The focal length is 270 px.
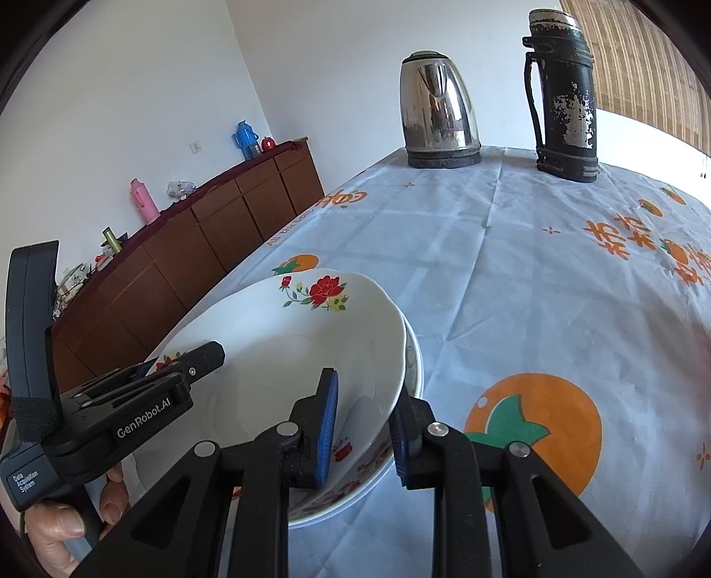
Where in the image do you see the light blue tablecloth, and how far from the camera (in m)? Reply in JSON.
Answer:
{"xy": [510, 276], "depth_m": 0.208}

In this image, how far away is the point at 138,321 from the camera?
1.312 metres

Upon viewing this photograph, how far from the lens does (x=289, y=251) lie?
334 millimetres

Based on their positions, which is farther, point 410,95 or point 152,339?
point 152,339

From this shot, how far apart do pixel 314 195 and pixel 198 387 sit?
8.017 ft

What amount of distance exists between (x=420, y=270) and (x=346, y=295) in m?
0.102

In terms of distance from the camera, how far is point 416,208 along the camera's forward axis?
340 mm

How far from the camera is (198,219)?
1518 mm

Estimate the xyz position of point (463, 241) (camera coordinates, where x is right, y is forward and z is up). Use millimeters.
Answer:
(108, 261, 67)

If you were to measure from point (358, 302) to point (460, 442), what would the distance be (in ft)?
0.343

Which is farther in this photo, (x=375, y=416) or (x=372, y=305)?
(x=372, y=305)

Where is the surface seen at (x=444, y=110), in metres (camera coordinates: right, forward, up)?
(0.159, 0.392, 0.362)

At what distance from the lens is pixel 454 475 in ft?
0.186

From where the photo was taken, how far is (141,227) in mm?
1464

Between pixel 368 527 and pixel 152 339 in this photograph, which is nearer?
pixel 368 527

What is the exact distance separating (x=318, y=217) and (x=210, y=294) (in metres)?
0.194

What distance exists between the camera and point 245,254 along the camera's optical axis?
1903 millimetres

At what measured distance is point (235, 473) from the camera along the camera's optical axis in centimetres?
6.3
